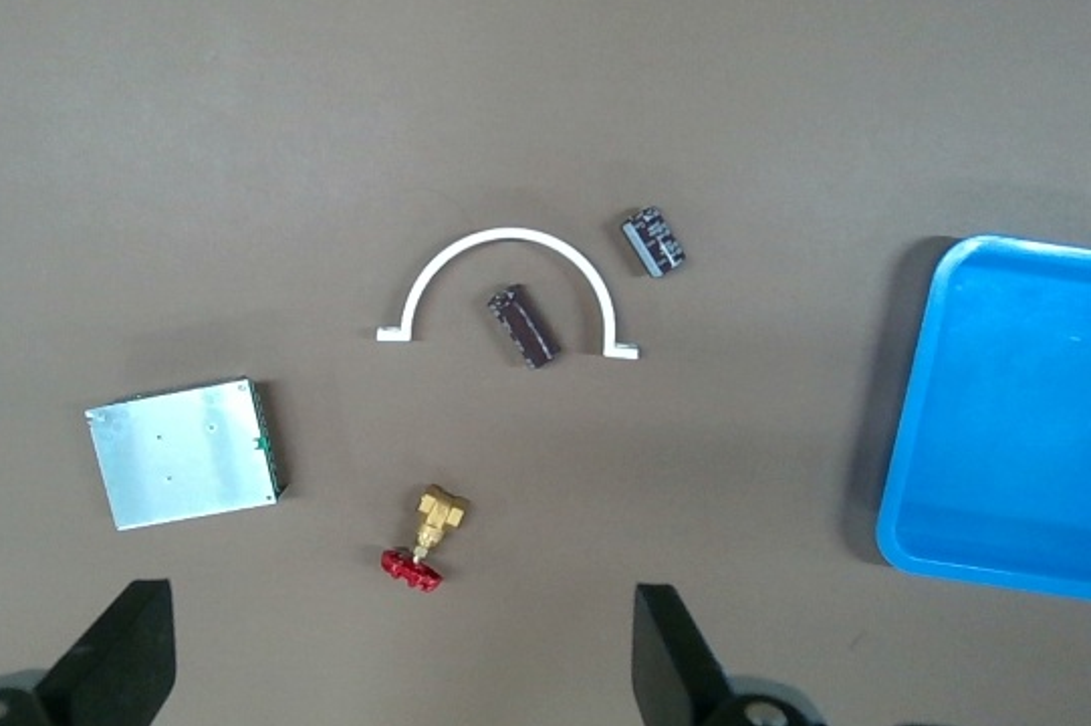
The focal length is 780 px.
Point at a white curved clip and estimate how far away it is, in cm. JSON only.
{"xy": [390, 333], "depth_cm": 59.2}
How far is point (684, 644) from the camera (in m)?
0.125
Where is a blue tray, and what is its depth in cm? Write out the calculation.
Location: (985, 503)
Opposite edges: (980, 581), (1029, 242)
Apparent span = sqrt((1029 - 980)^2 + (581 - 242)^2) = 343 px
Real span ≈ 26.1 cm
Distance from the camera = focal length * real span / apparent span = 780 * 26.1 / 343 = 59.4 cm
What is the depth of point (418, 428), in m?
0.627
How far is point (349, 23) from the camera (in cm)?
58.7
